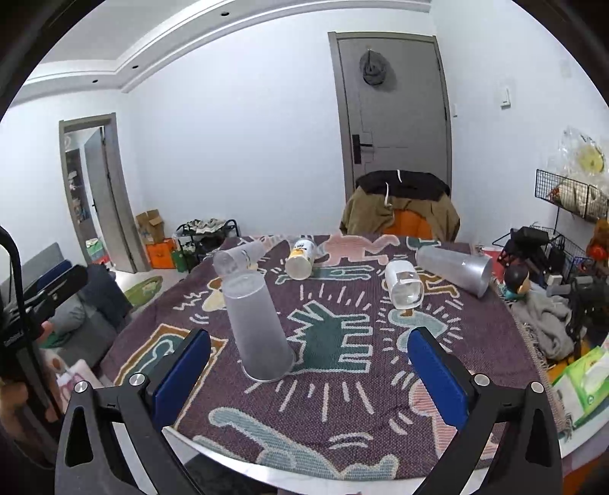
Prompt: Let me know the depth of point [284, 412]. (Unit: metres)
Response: ~0.256m.

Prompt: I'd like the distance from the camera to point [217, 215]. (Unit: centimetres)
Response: ~213.3cm.

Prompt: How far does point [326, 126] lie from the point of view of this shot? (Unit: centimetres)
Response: ~158.8cm.

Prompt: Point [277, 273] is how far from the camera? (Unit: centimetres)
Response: ~59.2cm.

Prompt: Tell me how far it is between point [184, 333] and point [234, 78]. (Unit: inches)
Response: ~81.5in.

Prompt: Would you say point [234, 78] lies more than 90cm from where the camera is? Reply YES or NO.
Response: YES.

